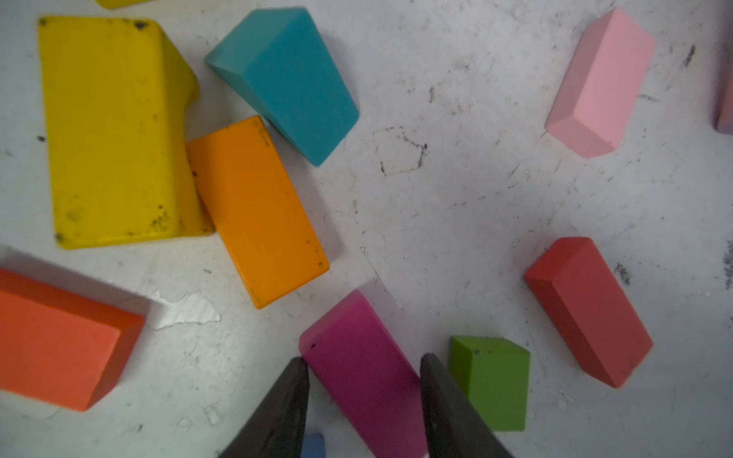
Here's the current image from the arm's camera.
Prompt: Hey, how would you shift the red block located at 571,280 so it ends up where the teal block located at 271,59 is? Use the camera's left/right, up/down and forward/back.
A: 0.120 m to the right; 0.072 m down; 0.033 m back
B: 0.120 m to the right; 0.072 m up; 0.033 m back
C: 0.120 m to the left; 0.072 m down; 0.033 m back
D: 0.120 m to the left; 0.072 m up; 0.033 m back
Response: D

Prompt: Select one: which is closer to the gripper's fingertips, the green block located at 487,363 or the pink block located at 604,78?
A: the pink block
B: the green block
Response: B

